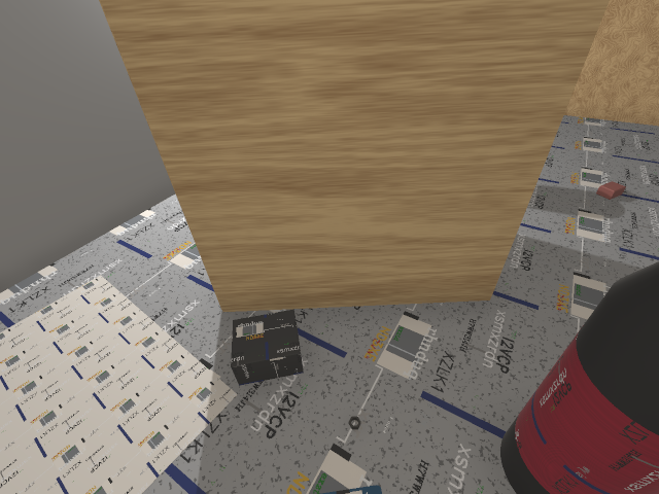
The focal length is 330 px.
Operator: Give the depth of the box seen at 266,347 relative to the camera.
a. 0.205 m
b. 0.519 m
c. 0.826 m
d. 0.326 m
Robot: d.
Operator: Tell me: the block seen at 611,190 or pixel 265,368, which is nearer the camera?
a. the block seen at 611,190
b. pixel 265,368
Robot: b.
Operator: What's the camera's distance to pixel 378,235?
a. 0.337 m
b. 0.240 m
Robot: a.
